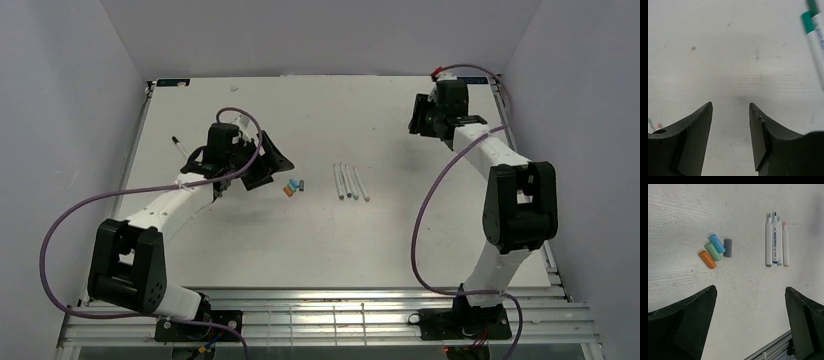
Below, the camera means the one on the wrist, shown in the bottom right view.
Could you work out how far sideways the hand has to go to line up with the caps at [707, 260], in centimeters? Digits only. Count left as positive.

6.8

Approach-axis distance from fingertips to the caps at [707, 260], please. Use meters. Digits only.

0.074

